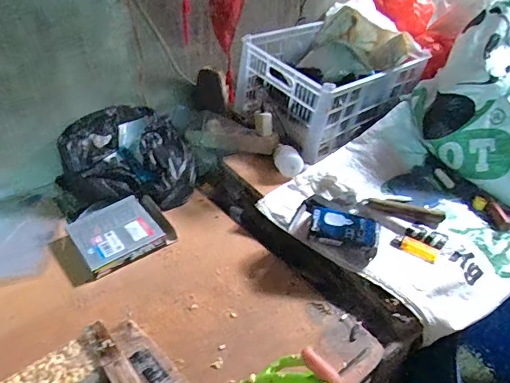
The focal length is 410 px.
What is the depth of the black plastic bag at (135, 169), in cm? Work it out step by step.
Edges: (56, 177), (196, 177)
Actual size: about 30.2 cm
Apparent size = 196 - 56 = 140 px
Depth = focal length * actual size / apparent size = 410 * 30.2 / 140 = 88.4 cm
